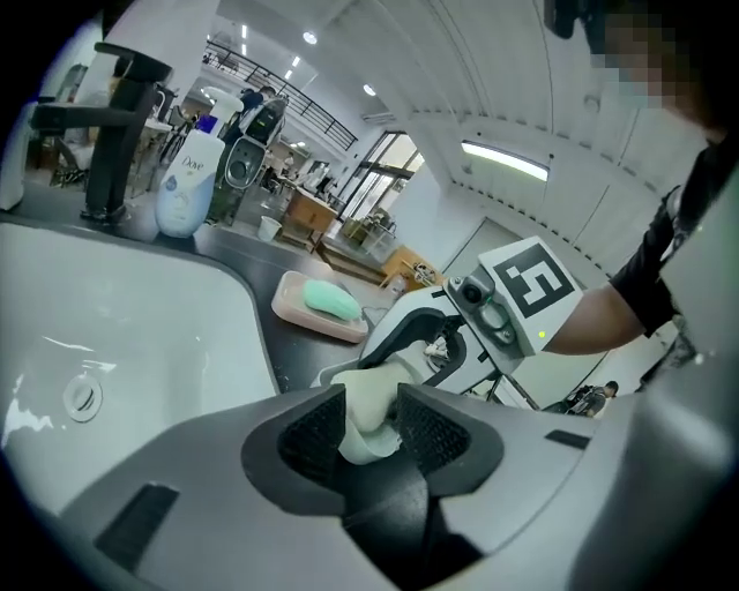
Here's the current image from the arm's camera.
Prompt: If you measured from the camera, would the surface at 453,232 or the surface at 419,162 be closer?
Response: the surface at 453,232

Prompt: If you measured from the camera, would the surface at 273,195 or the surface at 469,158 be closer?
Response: the surface at 469,158

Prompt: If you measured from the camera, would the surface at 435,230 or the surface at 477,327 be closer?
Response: the surface at 477,327

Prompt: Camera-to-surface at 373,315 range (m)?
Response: approximately 2.31 m

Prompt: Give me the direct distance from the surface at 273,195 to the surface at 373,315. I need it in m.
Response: approximately 3.30 m

